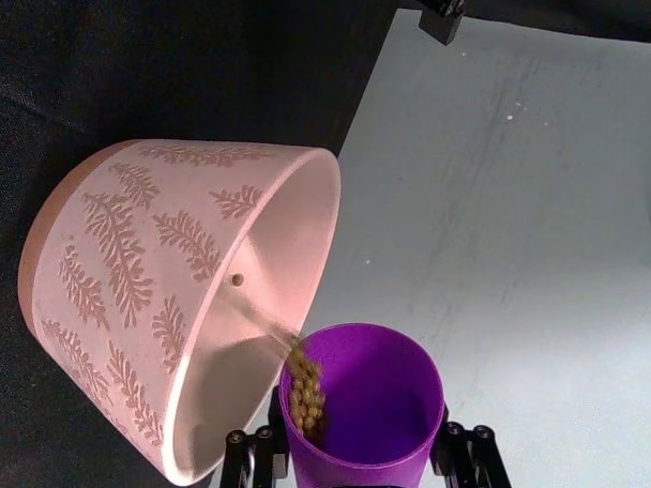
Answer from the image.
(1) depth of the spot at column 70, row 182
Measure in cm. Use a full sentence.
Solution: The distance from the camera to the spot at column 70, row 182 is 14.2 centimetres.
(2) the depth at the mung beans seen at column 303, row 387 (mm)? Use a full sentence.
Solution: Relative to the camera, the mung beans seen at column 303, row 387 sits at a depth of 156 millimetres.
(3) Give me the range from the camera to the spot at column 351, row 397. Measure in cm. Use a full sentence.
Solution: The distance from the camera to the spot at column 351, row 397 is 16.8 centimetres.
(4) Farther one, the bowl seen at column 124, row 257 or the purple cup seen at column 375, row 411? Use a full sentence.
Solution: When the bowl seen at column 124, row 257 and the purple cup seen at column 375, row 411 are compared by camera distance, the farther is the purple cup.
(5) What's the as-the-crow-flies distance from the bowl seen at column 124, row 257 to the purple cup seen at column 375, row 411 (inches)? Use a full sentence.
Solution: The real-world distance between the bowl seen at column 124, row 257 and the purple cup seen at column 375, row 411 is approximately 4.3 inches.
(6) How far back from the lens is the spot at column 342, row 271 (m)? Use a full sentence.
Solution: The camera sees the spot at column 342, row 271 at a depth of 0.752 metres.
